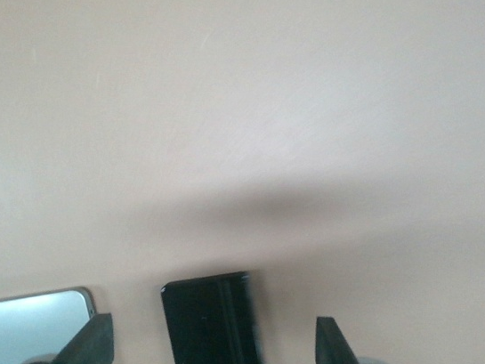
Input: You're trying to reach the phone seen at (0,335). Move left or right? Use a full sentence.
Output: Relative to my fingers, the phone seen at (0,335) is on my left.
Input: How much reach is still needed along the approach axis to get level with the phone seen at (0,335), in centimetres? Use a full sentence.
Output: In the pointing direction, the distance still to close between the jaws and the phone seen at (0,335) is 12.7cm.
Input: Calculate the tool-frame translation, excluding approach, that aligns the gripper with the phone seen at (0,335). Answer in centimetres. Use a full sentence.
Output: Aligning the claw with the phone seen at (0,335) in the gripper's frame takes 19.7cm left and 7.4cm down.
